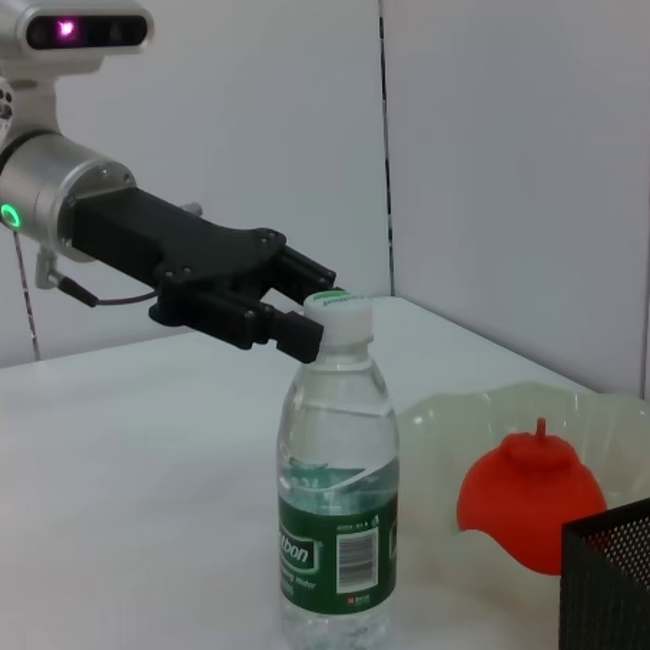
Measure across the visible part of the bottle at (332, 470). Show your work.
True size ≈ 5.7 cm
Edges: (278, 470), (398, 470)
Size in the image = 398 - 278 = 120 px
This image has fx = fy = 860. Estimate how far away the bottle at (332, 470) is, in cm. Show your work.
Depth = focal length * true size / size in the image = 860 * 5.7 / 120 = 40.9 cm
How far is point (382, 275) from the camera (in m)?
1.038
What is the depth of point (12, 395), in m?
0.787
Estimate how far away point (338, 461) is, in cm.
39.9
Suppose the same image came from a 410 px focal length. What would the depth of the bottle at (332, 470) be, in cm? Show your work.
Depth = focal length * true size / size in the image = 410 * 5.7 / 120 = 19.5 cm
